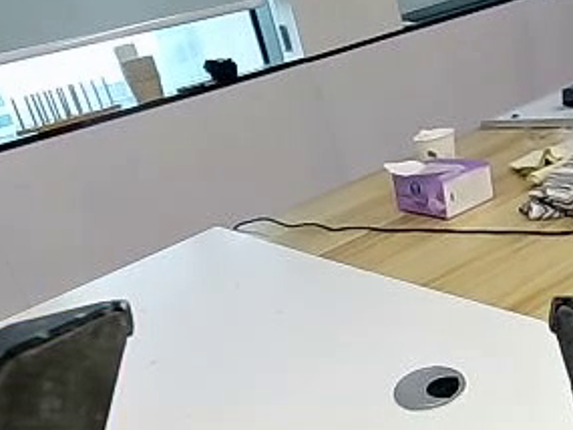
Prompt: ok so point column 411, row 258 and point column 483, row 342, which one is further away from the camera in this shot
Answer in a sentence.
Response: Point column 411, row 258 is more distant.

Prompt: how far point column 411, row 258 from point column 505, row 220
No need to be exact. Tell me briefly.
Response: 16 cm or so.

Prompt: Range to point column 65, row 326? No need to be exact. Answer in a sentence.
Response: I'd say 8 cm.

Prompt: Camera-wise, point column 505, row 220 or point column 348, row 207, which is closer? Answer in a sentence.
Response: That would be point column 505, row 220.

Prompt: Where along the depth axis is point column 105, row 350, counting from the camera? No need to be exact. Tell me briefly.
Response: About 9 cm.

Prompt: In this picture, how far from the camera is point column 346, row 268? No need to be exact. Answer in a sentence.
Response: Its depth is about 79 cm.

